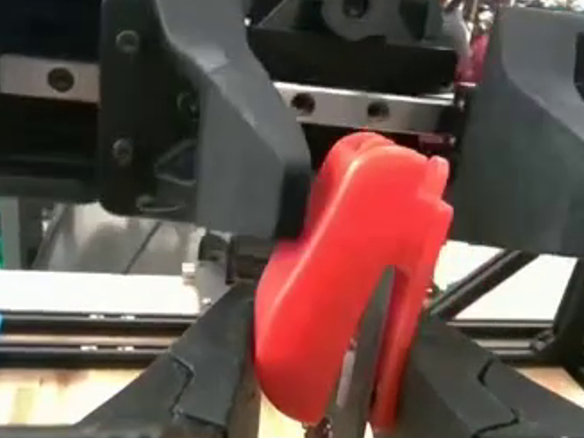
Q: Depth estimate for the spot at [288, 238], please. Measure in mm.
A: 85 mm.
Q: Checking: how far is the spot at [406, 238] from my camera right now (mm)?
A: 77 mm.
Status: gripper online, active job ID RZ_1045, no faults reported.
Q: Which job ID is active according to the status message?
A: RZ_1045
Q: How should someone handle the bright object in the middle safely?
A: Hold it by its plastic sides and keep fingers away from the metal jaws.
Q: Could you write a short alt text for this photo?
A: Dark robot gripper fingers hold a red staple remover in front of black and silver machinery.
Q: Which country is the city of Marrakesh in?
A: Marrakesh is in Morocco.
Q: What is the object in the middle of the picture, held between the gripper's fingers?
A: A red staple remover
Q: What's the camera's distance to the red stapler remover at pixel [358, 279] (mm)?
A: 77 mm.
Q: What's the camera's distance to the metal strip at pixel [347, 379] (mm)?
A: 80 mm.
